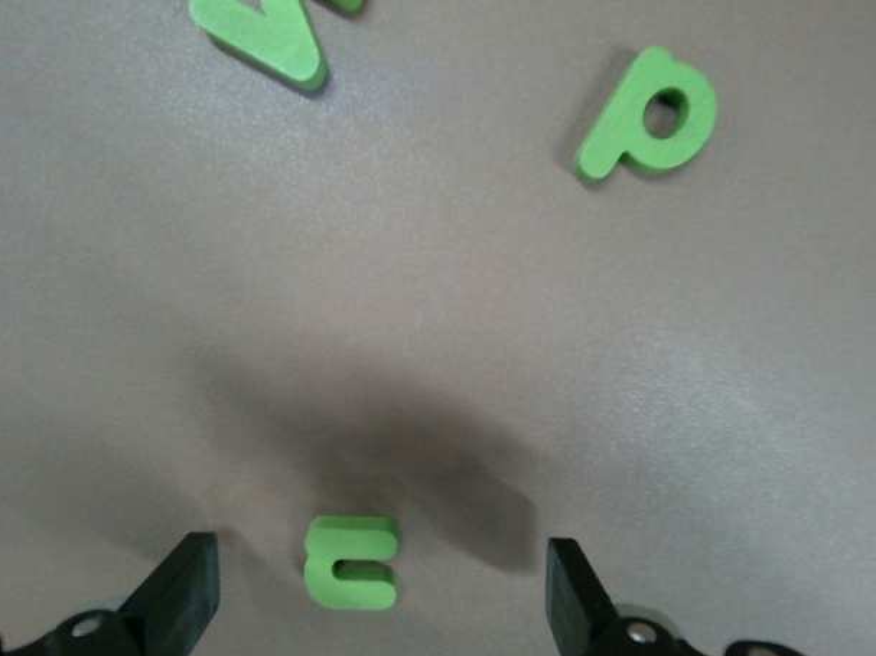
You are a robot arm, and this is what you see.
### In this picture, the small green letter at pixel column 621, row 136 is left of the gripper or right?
right

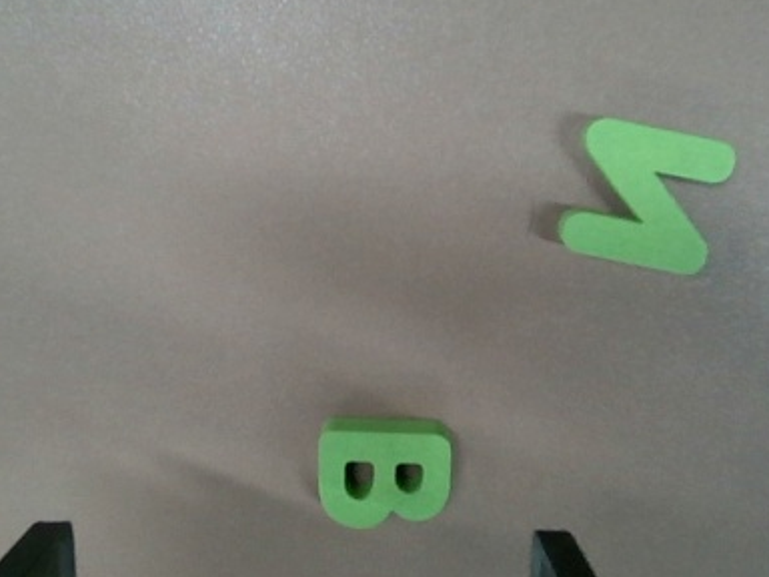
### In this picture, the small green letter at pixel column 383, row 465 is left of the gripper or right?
right

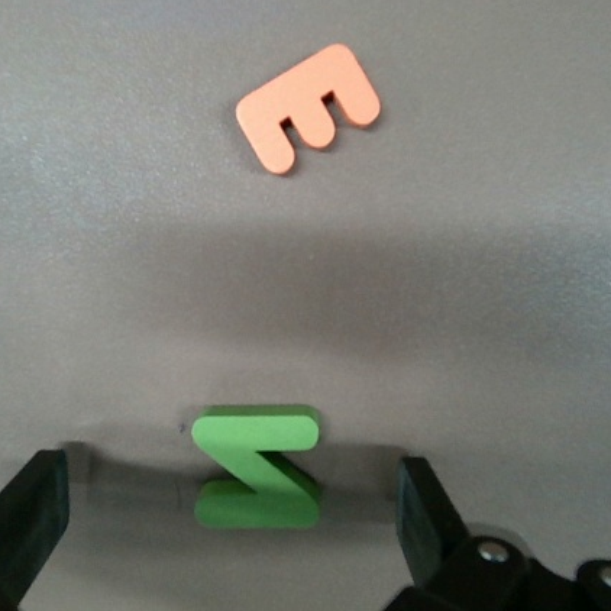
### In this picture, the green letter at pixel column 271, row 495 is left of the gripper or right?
right

